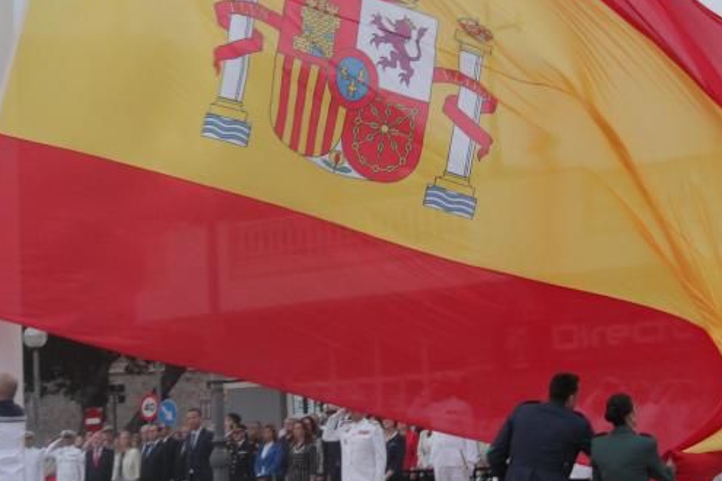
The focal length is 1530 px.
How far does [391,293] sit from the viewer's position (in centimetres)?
1006

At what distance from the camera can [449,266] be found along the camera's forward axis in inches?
402

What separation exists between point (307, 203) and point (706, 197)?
279 centimetres

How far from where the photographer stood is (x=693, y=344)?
10171 mm

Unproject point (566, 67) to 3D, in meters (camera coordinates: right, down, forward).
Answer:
(1.45, -1.22, 10.68)

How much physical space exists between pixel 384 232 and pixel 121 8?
7.43ft

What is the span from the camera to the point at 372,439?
1926cm

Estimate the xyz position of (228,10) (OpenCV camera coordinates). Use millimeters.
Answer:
(-879, -1522, 10079)

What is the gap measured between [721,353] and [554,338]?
110cm

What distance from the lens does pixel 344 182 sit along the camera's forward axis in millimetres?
10130

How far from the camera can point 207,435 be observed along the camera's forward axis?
25436mm

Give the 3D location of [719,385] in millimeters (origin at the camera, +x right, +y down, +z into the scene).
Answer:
(2371, 959, 10066)

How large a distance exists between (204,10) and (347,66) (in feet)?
3.38

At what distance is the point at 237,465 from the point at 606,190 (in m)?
15.5

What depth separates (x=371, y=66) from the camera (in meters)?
10.3

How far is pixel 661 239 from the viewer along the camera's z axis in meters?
10.4

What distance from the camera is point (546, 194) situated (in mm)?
10424

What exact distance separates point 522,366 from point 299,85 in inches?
95.0
